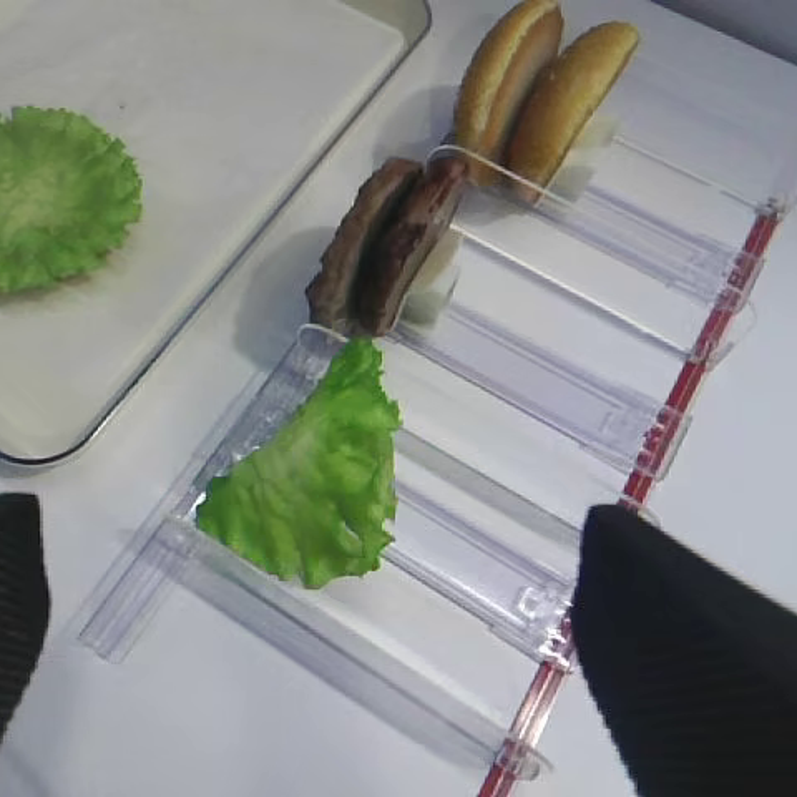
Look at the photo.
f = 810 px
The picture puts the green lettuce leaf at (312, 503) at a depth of 32.0 centimeters.
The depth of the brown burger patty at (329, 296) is 34.3 centimeters.
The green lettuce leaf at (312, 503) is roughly 6.5 centimeters across.
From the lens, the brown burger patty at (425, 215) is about 34.0 centimeters away.
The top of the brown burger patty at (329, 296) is 9.5 centimeters above the table.
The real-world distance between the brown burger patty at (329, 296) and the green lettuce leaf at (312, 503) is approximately 8.8 centimeters.
